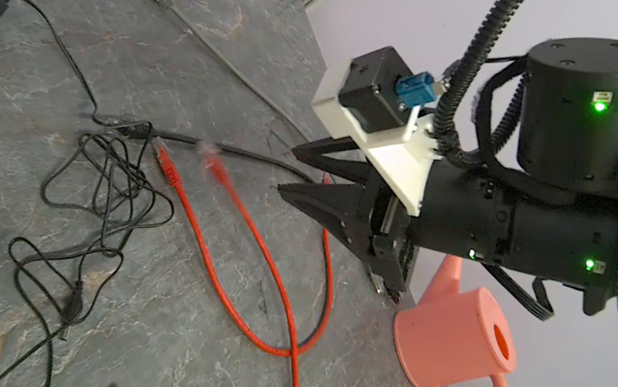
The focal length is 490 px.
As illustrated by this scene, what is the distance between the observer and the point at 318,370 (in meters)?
0.51

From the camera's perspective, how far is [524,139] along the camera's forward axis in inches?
10.50

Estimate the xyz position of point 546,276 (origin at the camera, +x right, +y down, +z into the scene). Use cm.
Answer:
(12.8, 4.1, 28.7)

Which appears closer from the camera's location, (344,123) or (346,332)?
(344,123)

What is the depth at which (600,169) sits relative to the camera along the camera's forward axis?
0.25 metres

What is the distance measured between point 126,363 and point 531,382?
65.1 cm

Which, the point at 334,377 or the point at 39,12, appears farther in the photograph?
the point at 334,377

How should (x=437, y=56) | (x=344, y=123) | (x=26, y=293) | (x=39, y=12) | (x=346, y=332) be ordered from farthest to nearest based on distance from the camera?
(x=437, y=56) > (x=346, y=332) > (x=39, y=12) > (x=26, y=293) > (x=344, y=123)

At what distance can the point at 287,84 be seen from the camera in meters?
0.69

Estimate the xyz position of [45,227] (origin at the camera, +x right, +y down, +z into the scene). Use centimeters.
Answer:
(-17.8, 2.1, 31.6)

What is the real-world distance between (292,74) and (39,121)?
424 mm

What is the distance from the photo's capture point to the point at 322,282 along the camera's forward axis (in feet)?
1.89

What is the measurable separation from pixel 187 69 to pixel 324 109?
0.30 metres

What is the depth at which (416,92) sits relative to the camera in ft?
0.82

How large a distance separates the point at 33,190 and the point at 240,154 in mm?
238

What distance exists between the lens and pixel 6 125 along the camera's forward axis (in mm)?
316

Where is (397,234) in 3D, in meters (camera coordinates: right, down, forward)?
(0.052, 0.021, 0.304)

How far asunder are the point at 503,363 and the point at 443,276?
119mm

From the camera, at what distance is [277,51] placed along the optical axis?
2.293 feet

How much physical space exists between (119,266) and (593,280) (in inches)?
11.73

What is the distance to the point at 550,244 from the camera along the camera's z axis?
27.6 centimetres

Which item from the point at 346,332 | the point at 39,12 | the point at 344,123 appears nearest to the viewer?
the point at 344,123

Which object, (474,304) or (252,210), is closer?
(252,210)
